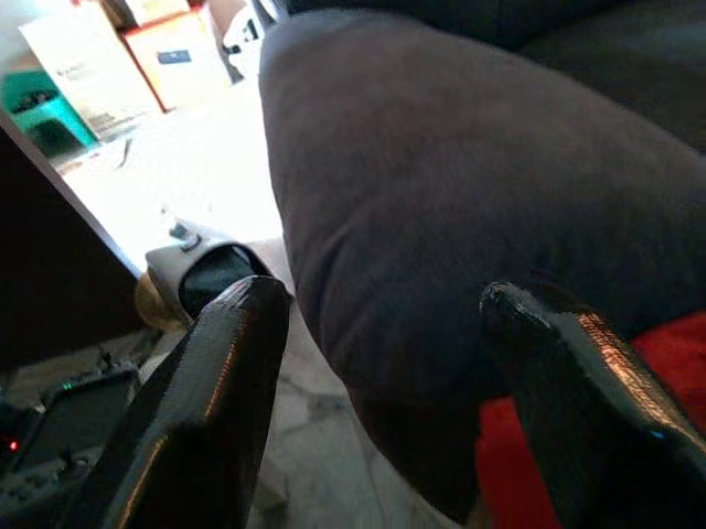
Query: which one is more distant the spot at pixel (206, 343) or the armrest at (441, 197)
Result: The armrest at (441, 197).
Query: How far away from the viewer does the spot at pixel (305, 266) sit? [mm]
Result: Around 239 mm.
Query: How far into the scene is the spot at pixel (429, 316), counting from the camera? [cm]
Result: Around 19.1 cm.
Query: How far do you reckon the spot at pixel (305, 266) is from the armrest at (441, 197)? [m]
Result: Around 0.081 m.
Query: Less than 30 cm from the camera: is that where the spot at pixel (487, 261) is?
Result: Yes.
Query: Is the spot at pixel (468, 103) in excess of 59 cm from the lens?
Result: No.
